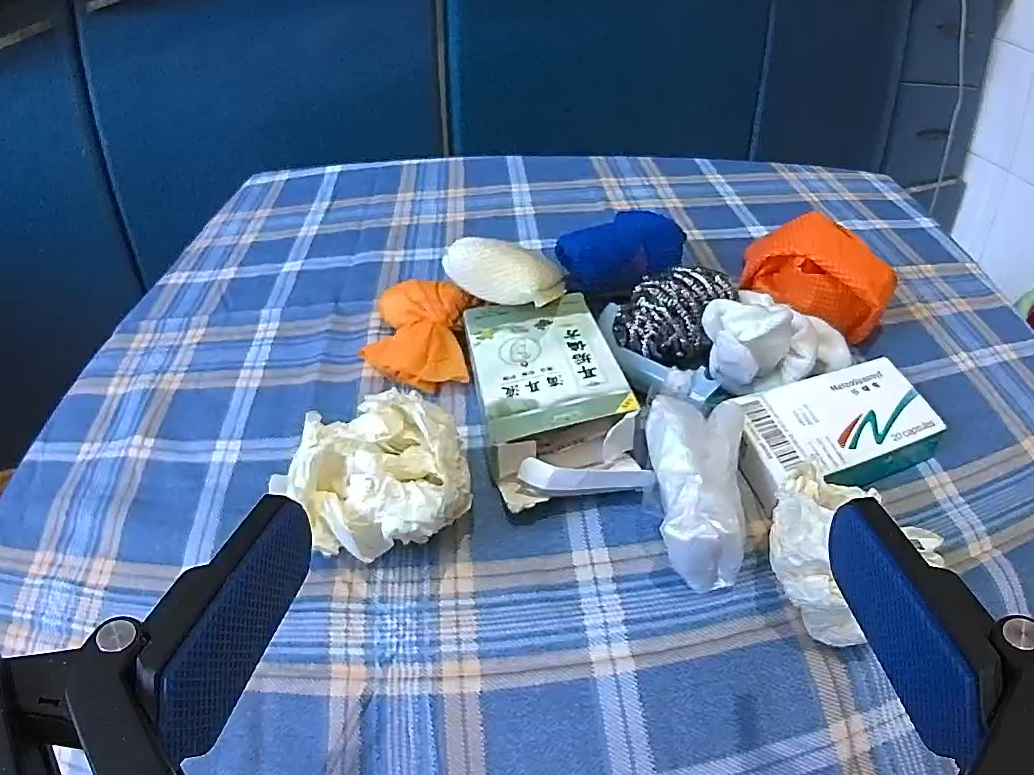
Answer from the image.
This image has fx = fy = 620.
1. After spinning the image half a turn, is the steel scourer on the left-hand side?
Yes.
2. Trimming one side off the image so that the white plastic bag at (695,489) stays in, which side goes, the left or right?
Left.
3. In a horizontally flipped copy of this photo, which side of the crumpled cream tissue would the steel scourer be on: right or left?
Left.
